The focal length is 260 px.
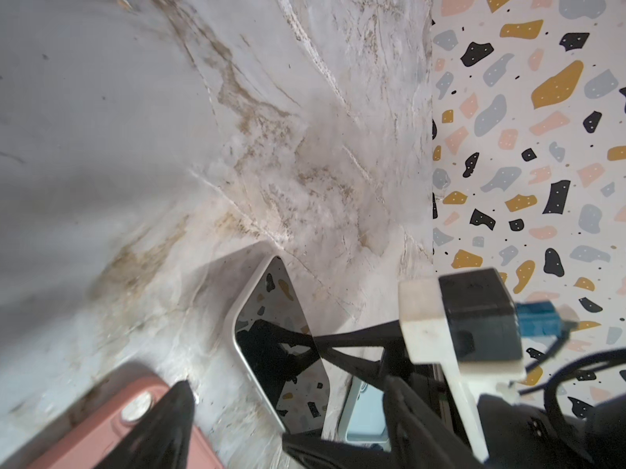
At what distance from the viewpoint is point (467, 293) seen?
0.407 feet

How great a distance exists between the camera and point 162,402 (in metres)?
0.07

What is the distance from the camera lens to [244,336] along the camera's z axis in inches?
5.79

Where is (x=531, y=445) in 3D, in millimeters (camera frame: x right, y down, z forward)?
(121, 110, 154)

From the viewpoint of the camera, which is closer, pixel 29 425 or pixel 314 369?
pixel 29 425

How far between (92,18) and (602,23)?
590mm

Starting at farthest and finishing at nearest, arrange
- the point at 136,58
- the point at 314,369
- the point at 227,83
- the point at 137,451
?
the point at 314,369
the point at 227,83
the point at 136,58
the point at 137,451

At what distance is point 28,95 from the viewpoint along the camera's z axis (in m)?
0.09

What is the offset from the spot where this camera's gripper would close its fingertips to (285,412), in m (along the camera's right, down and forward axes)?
(-0.009, 0.053, 0.075)

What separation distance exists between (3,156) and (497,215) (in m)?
0.63

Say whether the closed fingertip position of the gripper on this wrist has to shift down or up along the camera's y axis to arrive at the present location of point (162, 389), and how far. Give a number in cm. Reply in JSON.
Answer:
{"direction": "down", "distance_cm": 2.1}

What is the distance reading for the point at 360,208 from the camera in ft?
0.95

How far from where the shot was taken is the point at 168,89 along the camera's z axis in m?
0.13

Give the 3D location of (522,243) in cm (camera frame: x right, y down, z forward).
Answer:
(37.7, 1.7, 51.6)

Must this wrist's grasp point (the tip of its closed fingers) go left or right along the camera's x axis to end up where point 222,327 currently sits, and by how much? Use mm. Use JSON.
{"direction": "left", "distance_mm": 48}

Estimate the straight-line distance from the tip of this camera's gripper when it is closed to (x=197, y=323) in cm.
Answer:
7.9

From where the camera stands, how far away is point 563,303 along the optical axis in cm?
50.8

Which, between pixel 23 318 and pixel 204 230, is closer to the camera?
pixel 23 318

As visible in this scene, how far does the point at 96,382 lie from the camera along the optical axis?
4.22 inches

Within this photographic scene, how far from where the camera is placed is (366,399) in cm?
32.1

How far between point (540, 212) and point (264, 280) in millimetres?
529

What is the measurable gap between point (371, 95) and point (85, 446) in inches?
13.34

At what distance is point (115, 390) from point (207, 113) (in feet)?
0.46

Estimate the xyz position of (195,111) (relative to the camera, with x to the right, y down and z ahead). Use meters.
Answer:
(-0.064, -0.062, 0.141)

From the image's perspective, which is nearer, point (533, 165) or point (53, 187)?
point (53, 187)

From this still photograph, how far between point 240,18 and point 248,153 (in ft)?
0.24

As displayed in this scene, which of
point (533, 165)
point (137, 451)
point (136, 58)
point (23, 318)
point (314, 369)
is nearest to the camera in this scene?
point (137, 451)
